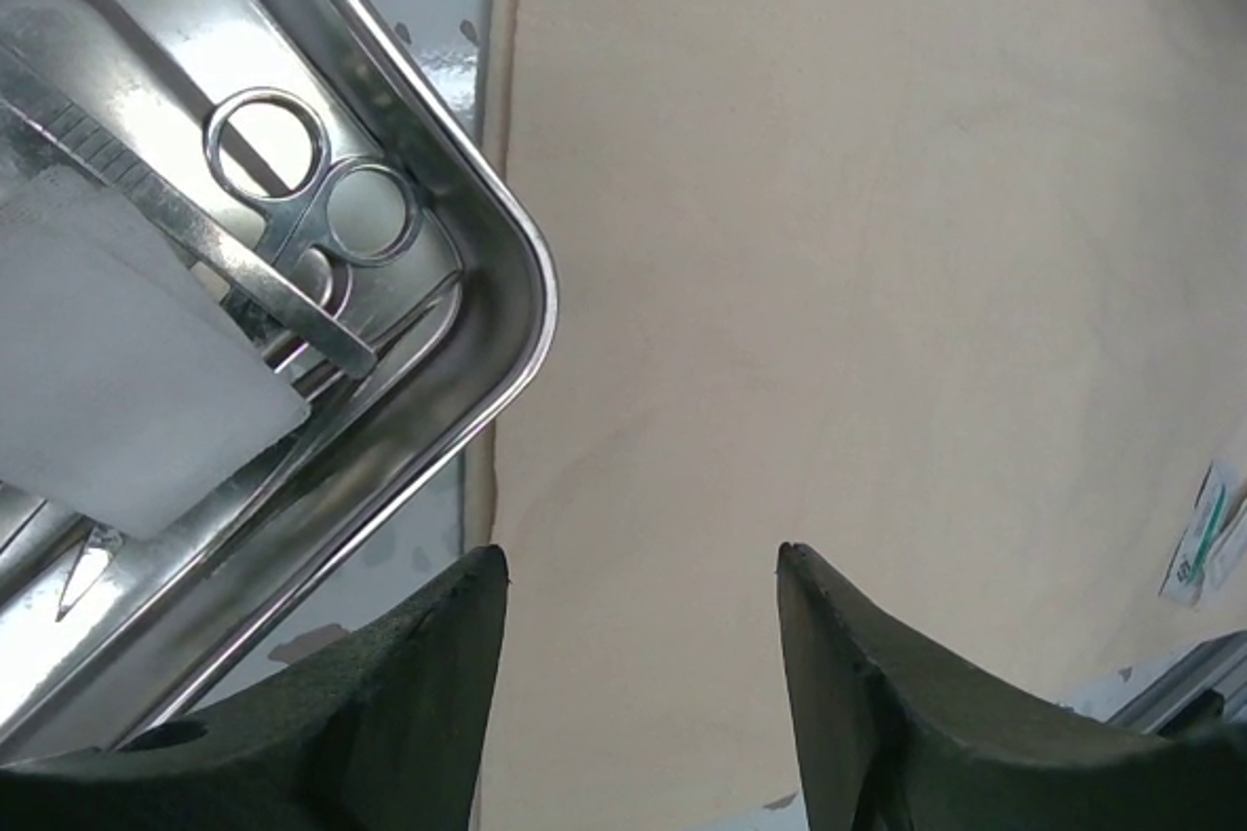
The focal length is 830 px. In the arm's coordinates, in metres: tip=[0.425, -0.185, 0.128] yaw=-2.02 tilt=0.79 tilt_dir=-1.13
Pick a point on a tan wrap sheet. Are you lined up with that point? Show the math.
Tan wrap sheet: pixel (944, 211)
Going straight down, the gripper lands at: (453, 419)
Error right in the picture ≈ 0.203 m
Error up in the picture ≈ 0.059 m
Picture right, in the arm's axes = (cos(yaw), sin(yaw)) = (cos(-2.02), sin(-2.02)) = (-0.434, -0.901)
Picture up, in the arm's axes = (-sin(yaw), cos(yaw)) = (0.901, -0.434)
Move = error right * picture right + error up * picture up = 0.203 * (-0.434, -0.901) + 0.059 * (0.901, -0.434) = (-0.035, -0.209) m
New position = tip + move = (0.425, -0.185) + (-0.035, -0.209) = (0.390, -0.394) m
Distance to move = sqrt((-0.035)^2 + (-0.209)^2) = 0.212 m
Lined up (within 0.02 m)? 0.212 >= 0.02, so no
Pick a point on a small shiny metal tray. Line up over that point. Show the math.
Small shiny metal tray: pixel (157, 11)
Going straight down, the gripper lands at: (453, 419)
Error right in the picture ≈ -0.061 m
Error up in the picture ≈ 0.101 m
Picture right, in the arm's axes = (cos(yaw), sin(yaw)) = (cos(-2.02), sin(-2.02)) = (-0.434, -0.901)
Picture up, in the arm's axes = (-sin(yaw), cos(yaw)) = (0.901, -0.434)
Move = error right * picture right + error up * picture up = -0.061 * (-0.434, -0.901) + 0.101 * (0.901, -0.434) = (0.117, 0.011) m
New position = tip + move = (0.425, -0.185) + (0.117, 0.011) = (0.542, -0.174) m
Distance to move = sqrt(0.117^2 + 0.011^2) = 0.118 m
Lined up before the move (within 0.02 m)? 0.118 >= 0.02, so no
